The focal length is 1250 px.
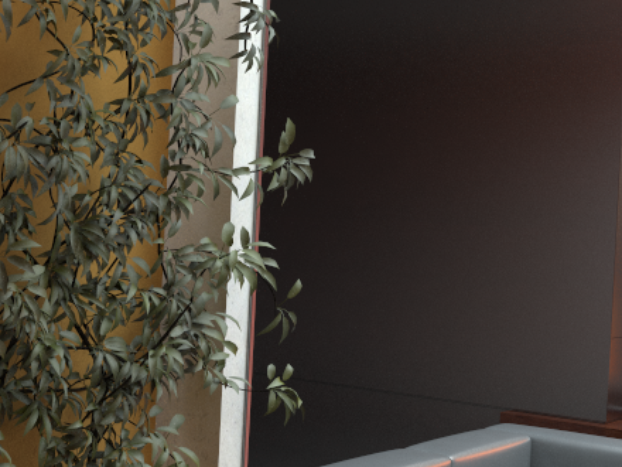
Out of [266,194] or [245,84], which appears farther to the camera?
[266,194]

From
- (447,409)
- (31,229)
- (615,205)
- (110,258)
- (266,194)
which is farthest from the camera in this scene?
(266,194)

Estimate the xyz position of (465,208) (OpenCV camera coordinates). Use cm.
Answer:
(82, -13, 683)

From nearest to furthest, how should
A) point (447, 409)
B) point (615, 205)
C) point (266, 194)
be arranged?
point (615, 205)
point (447, 409)
point (266, 194)

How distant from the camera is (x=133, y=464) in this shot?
10.7 feet

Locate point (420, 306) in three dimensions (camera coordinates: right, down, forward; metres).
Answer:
(0.59, 0.40, 6.96)

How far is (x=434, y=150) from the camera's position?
6.93m

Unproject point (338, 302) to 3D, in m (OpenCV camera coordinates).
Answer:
(0.15, 0.39, 7.24)

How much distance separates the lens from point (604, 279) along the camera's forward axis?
21.1 ft

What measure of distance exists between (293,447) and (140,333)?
378cm

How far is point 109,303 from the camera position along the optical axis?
341cm

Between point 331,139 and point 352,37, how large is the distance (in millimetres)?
592

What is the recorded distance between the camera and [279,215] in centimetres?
747

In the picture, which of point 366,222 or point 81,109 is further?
point 366,222

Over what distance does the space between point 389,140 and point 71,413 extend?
3.86 meters

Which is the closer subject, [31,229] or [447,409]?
[31,229]

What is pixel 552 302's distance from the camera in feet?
21.5

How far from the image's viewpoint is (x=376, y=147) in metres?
7.13

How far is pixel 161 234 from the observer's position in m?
3.84

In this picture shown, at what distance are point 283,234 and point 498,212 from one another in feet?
4.46

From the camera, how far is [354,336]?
7.18m

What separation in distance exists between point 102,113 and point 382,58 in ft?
12.2

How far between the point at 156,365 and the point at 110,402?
175 millimetres
